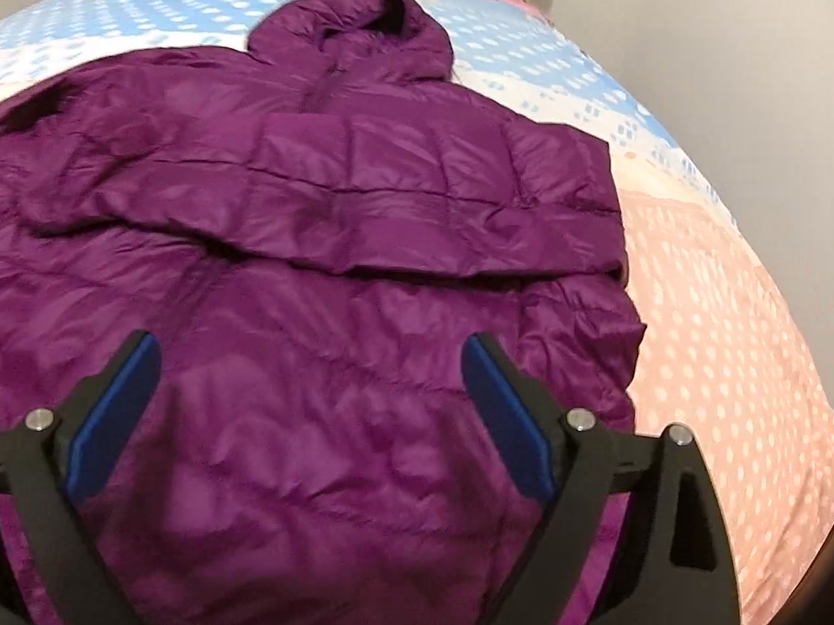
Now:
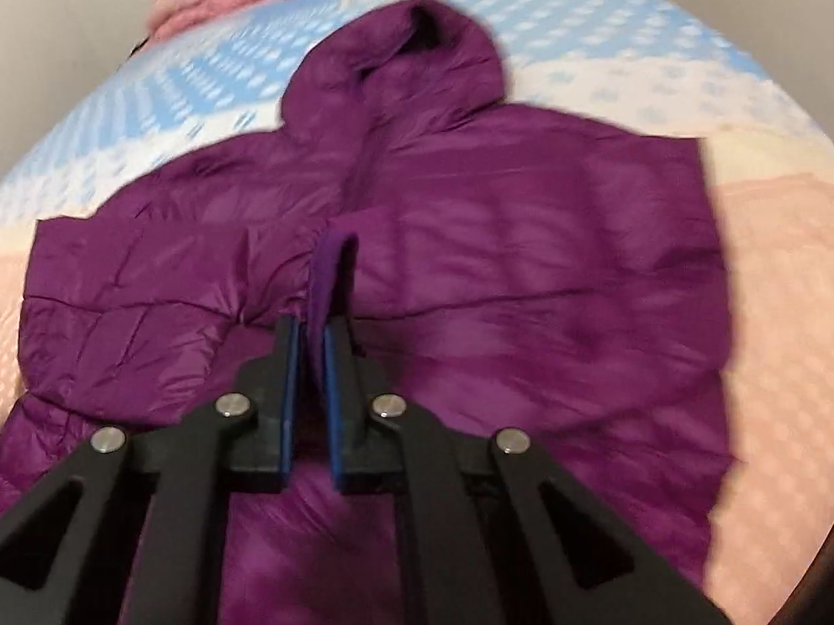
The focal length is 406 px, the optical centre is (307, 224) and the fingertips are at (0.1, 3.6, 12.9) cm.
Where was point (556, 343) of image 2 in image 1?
[477, 224]
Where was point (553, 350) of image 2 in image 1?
[472, 230]
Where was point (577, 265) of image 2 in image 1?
[495, 186]
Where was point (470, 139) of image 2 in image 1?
[414, 95]
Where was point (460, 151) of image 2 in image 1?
[404, 99]
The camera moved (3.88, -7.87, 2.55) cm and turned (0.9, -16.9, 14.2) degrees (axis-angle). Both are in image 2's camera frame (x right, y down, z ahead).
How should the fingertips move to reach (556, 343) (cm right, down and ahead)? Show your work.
In image 1: (477, 224)
Lens distortion: too large to triangulate
Estimated depth ≈ 14.1 cm
Right of the camera ≈ 10.5 cm
Down from the camera ≈ 5.0 cm
From the fingertips = (right, down, depth) − fingertips = (10.5, 5.0, 14.1) − (0.1, 3.6, 12.9) = (10.4, 1.4, 1.2) cm
Would the fingertips close on that exact spot? no
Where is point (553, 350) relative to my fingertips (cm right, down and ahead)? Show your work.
In image 1: (472, 230)
Lens distortion: too large to triangulate
Estimated depth ≈ 13.8 cm
Right of the camera ≈ 10.1 cm
Down from the camera ≈ 5.2 cm
From the fingertips = (right, down, depth) − fingertips = (10.1, 5.2, 13.8) − (0.1, 3.6, 12.9) = (10.0, 1.6, 0.9) cm
Would the fingertips close on that exact spot? no
